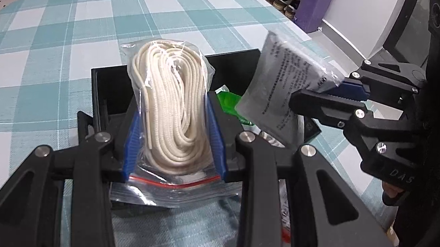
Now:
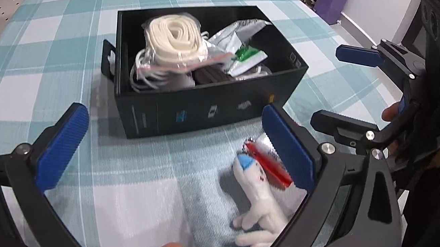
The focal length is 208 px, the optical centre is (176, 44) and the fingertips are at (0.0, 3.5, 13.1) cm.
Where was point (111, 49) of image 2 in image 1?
[87, 122]
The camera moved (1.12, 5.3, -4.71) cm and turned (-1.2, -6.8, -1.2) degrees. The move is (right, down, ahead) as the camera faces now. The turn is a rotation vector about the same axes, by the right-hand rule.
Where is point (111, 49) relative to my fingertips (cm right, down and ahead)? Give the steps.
Match in image 1: (87, 122)
Lens distortion: too large to triangulate
Depth ≈ 20.4 cm
Right of the camera ≈ -6.6 cm
Down from the camera ≈ 0.5 cm
From the fingertips = (right, down, depth) - fingertips = (-6.6, 0.5, 20.4) - (0.0, 3.5, 13.1) = (-6.6, -3.0, 7.3) cm
If I closed now, would that point be between the fingertips? no
